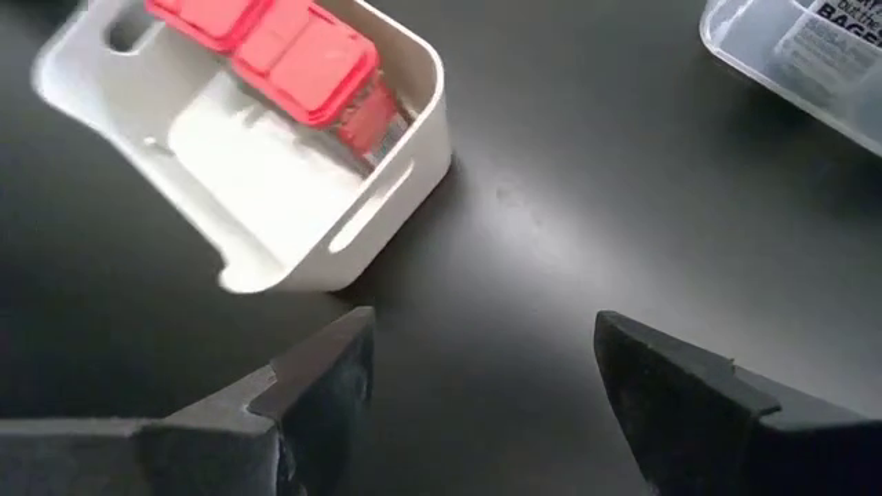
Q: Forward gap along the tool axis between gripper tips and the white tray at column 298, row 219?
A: Approx. 174 mm
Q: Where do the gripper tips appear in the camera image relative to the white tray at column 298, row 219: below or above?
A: Below
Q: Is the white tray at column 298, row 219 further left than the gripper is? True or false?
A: True
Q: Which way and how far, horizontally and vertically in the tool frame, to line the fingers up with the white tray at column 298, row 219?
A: 104 mm to the left / 25 mm down
